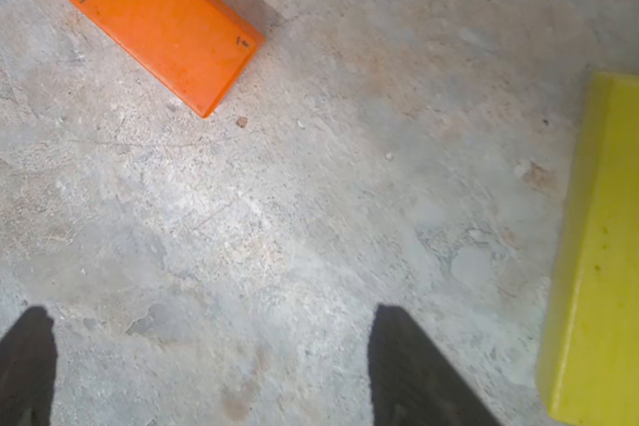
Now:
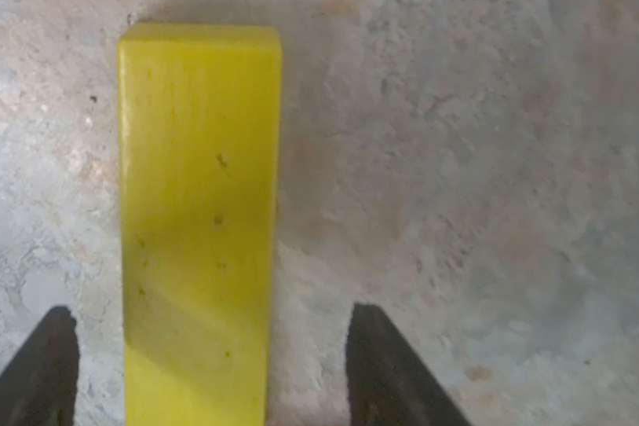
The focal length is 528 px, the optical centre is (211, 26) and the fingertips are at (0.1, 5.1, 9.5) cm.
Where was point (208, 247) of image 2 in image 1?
out of view
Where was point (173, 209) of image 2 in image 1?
[636, 207]
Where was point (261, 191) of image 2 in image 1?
out of view
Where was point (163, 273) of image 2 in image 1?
[618, 256]
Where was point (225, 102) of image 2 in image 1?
out of view
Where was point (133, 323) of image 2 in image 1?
[583, 292]
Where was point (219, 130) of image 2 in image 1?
out of view
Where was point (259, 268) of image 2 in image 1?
out of view
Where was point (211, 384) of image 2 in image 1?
out of view
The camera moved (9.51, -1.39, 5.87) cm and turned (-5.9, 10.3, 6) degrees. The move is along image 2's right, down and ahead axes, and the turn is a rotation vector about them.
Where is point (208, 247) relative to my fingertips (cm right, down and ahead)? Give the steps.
Match in image 1: out of view, so can't triangulate
Depth by eye: about 10.0 cm
Right of the camera: about -0.1 cm
Down from the camera: about 3.9 cm
Offset = (right, down, depth) - fingertips = (-0.1, 3.9, 10.0) - (0.1, 5.1, 9.5) = (-0.2, -1.2, 0.5) cm
If I closed now, would that point be between the fingertips? maybe
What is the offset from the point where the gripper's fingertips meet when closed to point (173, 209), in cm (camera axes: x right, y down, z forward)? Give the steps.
Match in image 1: (636, 207)
Lens distortion: small
With the camera's turn undone = (636, 207) rotated by (5.9, -10.3, -6) degrees = (502, 97)
Disparity in x = 502 - 173 = 329 px
Pixels from centre = 502 - 211 = 291 px
Depth = (focal length * move right - pixels from centre * move ahead) / disparity = (528 * 9.51 - 291 * 5.87) / 329 = (5021.28 - 1708.17) / 329 = 3313.11 / 329 = 10.1 cm
Right of the camera: about -0.7 cm
Down from the camera: about 3.2 cm
Offset = (right, down, depth) - fingertips = (-0.7, 3.2, 10.1) - (0.1, 5.1, 9.5) = (-0.8, -1.9, 0.6) cm
If I closed now, would that point be between the fingertips? maybe
